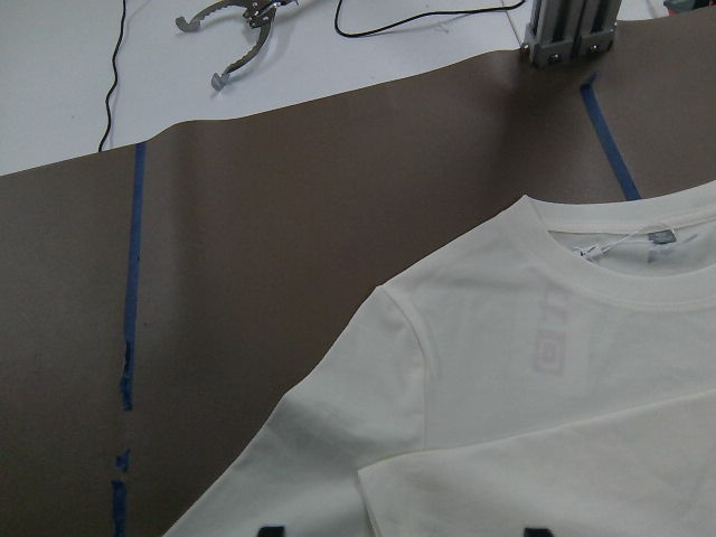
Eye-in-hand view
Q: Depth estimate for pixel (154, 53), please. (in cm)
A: 71.3 cm.
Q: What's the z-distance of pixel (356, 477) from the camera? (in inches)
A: 13.1 in.
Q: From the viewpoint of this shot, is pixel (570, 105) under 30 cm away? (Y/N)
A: N.
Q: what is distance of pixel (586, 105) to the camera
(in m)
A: 0.426 m.
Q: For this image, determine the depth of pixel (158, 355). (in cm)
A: 39.5 cm.
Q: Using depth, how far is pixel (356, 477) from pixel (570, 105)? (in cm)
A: 33.6 cm.
